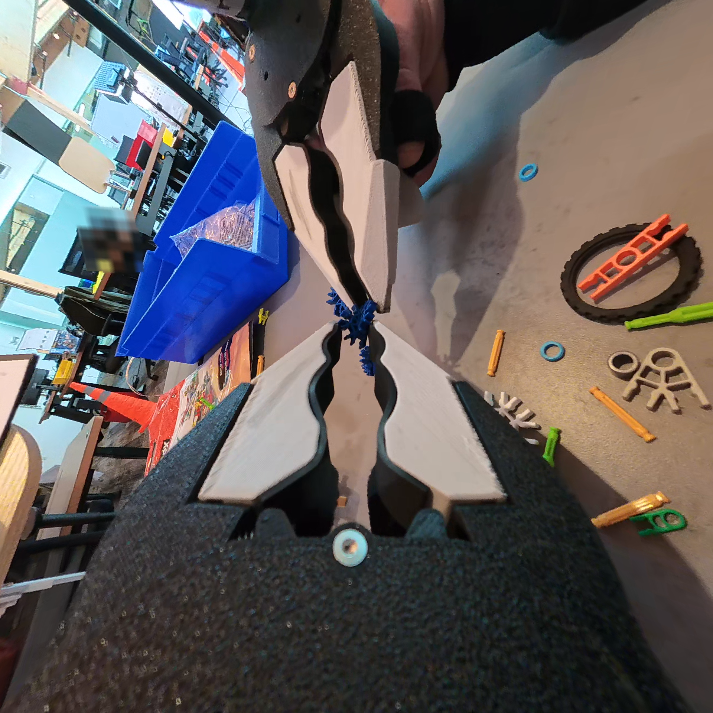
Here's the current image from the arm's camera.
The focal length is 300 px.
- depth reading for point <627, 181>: 144 millimetres
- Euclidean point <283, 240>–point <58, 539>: 1234 millimetres
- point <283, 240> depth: 366 millimetres
